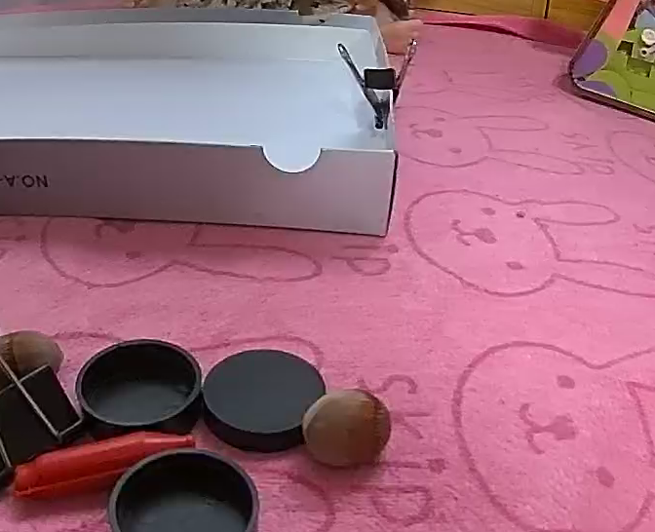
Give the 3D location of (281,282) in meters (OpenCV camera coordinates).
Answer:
(-0.016, 0.005, 0.248)

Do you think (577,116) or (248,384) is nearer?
(248,384)

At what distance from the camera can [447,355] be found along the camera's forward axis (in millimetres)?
221

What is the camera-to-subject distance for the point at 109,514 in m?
0.15

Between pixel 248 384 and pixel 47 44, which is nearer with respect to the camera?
pixel 248 384

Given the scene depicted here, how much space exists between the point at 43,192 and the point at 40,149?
1.9 centimetres

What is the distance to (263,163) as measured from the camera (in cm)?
25.9

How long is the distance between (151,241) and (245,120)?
121 mm

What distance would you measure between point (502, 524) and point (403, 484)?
0.03 m

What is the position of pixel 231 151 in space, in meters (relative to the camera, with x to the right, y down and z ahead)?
(-0.034, -0.041, 0.256)

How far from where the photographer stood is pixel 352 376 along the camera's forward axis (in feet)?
0.69

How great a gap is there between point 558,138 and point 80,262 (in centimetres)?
26.6

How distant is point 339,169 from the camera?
261 millimetres

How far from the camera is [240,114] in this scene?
0.37 metres

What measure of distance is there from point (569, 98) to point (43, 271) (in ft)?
1.15

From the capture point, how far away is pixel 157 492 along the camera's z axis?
0.16 m

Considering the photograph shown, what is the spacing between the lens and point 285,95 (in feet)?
1.30

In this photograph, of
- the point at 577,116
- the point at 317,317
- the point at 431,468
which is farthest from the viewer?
the point at 577,116

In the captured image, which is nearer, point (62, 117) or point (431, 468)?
point (431, 468)

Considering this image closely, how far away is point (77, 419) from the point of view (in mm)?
178

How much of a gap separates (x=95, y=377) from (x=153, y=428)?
0.091 ft

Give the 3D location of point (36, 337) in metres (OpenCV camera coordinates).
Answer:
(-0.082, 0.019, 0.193)

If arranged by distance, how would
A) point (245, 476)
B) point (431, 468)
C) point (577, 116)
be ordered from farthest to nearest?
point (577, 116) > point (431, 468) > point (245, 476)
